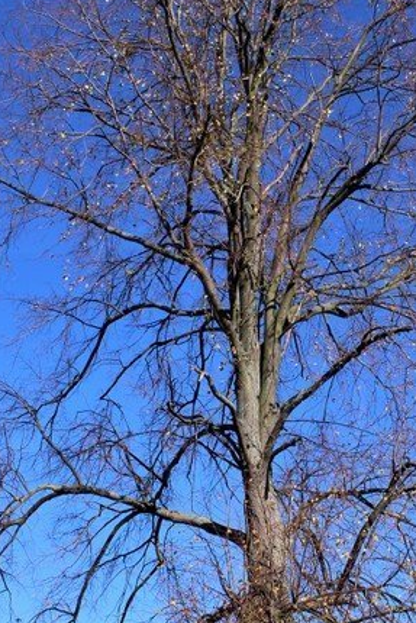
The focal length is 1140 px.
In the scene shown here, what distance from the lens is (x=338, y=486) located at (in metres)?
15.4

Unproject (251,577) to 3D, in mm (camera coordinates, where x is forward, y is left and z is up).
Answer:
(14758, -573, -3502)

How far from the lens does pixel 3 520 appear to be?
16003 mm

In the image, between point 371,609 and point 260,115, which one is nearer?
point 371,609

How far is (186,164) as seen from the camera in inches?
673

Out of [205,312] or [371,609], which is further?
[205,312]

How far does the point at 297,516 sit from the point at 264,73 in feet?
23.8

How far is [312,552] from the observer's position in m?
14.9

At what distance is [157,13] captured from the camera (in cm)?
1765

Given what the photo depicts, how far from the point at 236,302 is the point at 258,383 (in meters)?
1.36

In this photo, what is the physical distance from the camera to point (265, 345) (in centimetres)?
1763

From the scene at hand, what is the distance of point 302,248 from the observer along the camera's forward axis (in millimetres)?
18047

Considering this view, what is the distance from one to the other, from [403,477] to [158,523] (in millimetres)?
3623

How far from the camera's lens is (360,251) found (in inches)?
704

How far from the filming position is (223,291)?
59.7 feet

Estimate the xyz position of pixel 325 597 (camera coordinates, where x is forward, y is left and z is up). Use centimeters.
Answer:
(1421, -150, -364)

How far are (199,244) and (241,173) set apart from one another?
1307 millimetres

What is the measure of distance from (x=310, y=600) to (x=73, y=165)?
7534 mm

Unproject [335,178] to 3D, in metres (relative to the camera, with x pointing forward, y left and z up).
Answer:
(18.33, -2.05, 2.11)

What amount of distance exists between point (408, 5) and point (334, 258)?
4.10 meters
